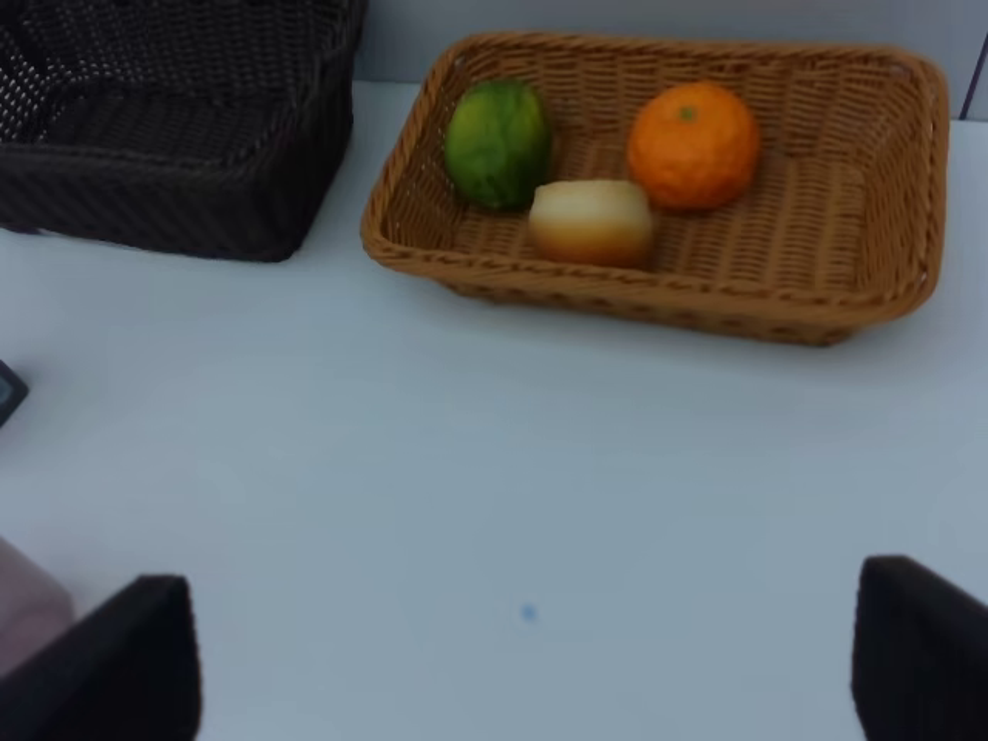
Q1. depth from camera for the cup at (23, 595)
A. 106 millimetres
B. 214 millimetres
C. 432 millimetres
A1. C

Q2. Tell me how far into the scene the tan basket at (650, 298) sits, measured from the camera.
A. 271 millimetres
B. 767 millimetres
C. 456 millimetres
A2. C

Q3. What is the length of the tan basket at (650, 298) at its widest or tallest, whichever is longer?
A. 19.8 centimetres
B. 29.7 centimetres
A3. B

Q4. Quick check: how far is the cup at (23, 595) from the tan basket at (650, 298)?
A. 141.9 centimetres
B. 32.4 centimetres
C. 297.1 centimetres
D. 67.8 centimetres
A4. B

